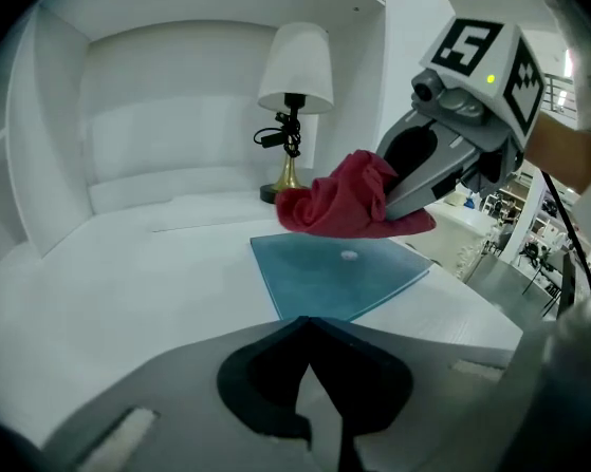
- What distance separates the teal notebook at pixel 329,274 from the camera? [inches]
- 6.1in
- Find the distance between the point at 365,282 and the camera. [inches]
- 5.8in
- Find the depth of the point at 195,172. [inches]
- 14.2in
